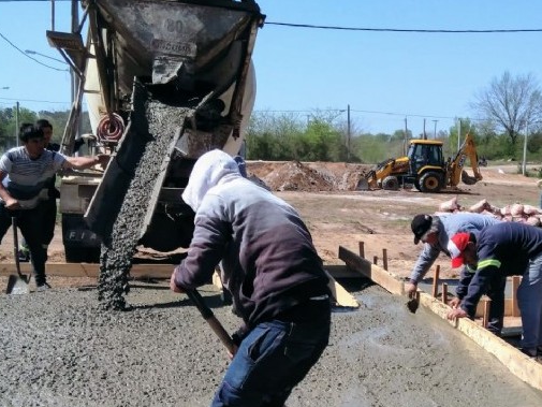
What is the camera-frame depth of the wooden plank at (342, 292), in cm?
562.9
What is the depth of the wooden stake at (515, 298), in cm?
635.2
